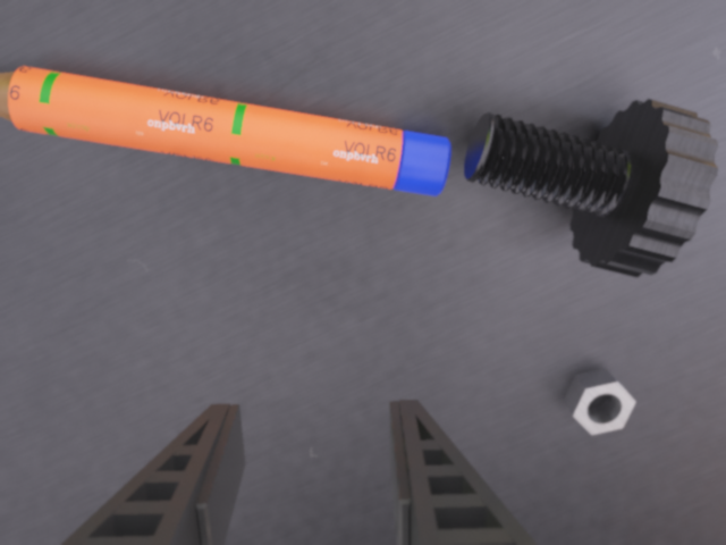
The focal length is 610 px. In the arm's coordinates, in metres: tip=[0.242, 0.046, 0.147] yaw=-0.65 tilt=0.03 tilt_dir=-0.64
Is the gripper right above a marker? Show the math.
Marker: pixel (222, 131)
Going straight down, the gripper lands at: (324, 294)
Error right in the picture: about -0.026 m
Error up in the picture: about 0.057 m
Picture right, in the arm's axes = (cos(yaw), sin(yaw)) = (cos(-0.65), sin(-0.65)) = (0.796, -0.605)
Picture up, in the arm's axes = (-sin(yaw), cos(yaw)) = (0.605, 0.796)
Move = error right * picture right + error up * picture up = -0.026 * (0.796, -0.605) + 0.057 * (0.605, 0.796) = (0.014, 0.061) m
Goal = tip + move = (0.242, 0.046) + (0.014, 0.061) = (0.256, 0.107) m
Length of the move = sqrt(0.014^2 + 0.061^2) = 0.063 m
Lined up (within 0.02 m)? 0.063 >= 0.02, so no
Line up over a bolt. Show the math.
Bolt: pixel (613, 184)
Going straight down, the gripper lands at: (324, 294)
Error right in the picture: about 0.079 m
Error up in the picture: about 0.043 m
Picture right, in the arm's axes = (cos(yaw), sin(yaw)) = (cos(-0.65), sin(-0.65)) = (0.796, -0.605)
Picture up, in the arm's axes = (-sin(yaw), cos(yaw)) = (0.605, 0.796)
Move = error right * picture right + error up * picture up = 0.079 * (0.796, -0.605) + 0.043 * (0.605, 0.796) = (0.089, -0.014) m
Goal = tip + move = (0.242, 0.046) + (0.089, -0.014) = (0.331, 0.032) m
Length of the move = sqrt(0.089^2 + (-0.014)^2) = 0.090 m
Lined up before the move (within 0.02 m)? 0.090 >= 0.02, so no
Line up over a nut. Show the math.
Nut: pixel (606, 411)
Going straight down, the gripper lands at: (324, 294)
Error right in the picture: about 0.101 m
Error up in the picture: about -0.047 m
Picture right, in the arm's axes = (cos(yaw), sin(yaw)) = (cos(-0.65), sin(-0.65)) = (0.796, -0.605)
Picture up, in the arm's axes = (-sin(yaw), cos(yaw)) = (0.605, 0.796)
Move = error right * picture right + error up * picture up = 0.101 * (0.796, -0.605) + (-0.047) * (0.605, 0.796) = (0.052, -0.099) m
Goal = tip + move = (0.242, 0.046) + (0.052, -0.099) = (0.294, -0.053) m
Length of the move = sqrt(0.052^2 + (-0.099)^2) = 0.112 m
Lined up before the move (within 0.02 m)? 0.112 >= 0.02, so no
